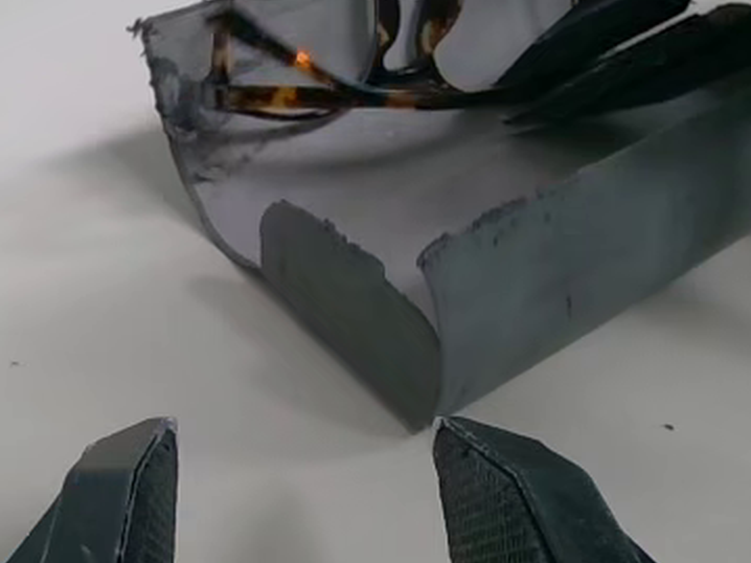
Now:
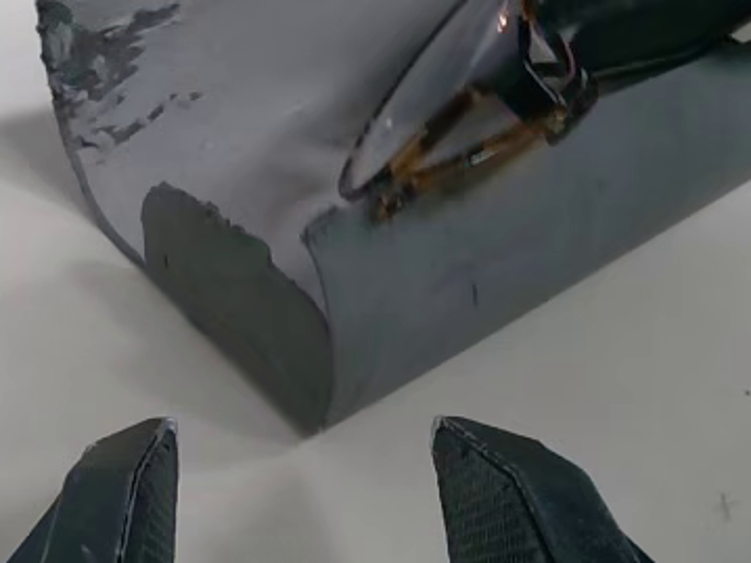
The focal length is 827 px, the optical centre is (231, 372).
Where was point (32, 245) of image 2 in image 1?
[155, 261]
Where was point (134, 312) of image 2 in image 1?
[250, 320]
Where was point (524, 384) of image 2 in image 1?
[617, 380]
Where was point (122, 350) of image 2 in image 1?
[240, 355]
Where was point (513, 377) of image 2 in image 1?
[607, 374]
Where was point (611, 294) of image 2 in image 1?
[705, 292]
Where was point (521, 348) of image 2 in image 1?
[615, 346]
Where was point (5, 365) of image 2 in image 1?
[137, 370]
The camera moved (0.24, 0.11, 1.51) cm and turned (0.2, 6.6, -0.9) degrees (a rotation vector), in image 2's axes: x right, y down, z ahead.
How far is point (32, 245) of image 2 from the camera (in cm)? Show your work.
Same point in image 1: (155, 261)
Lens distortion: small
With the camera's turn undone = (155, 261) rotated by (-0.2, -6.6, 0.9) degrees = (59, 260)
Shift in x = 59 − 32 = 27 px
Pixels from centre = 59 − 231 = -172 px
Depth = (focal length × move right − pixels from centre × move ahead) / shift = (827 × 0.24 − (-172) × 1.51) / 27 = (198.48 − (-259.72)) / 27 = 458.2 / 27 = 17.0 cm
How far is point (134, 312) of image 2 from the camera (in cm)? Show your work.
Same point in image 1: (250, 320)
Lens distortion: small
With the camera's turn undone = (250, 320) rotated by (-0.2, -6.6, 0.9) degrees = (155, 322)
Shift in x = 155 − 134 = 21 px
Pixels from centre = 155 − 231 = -76 px
Depth = (focal length × move right − pixels from centre × move ahead) / shift = (827 × 0.24 − (-76) × 1.51) / 21 = (198.48 − (-114.76)) / 21 = 313.24 / 21 = 14.9 cm
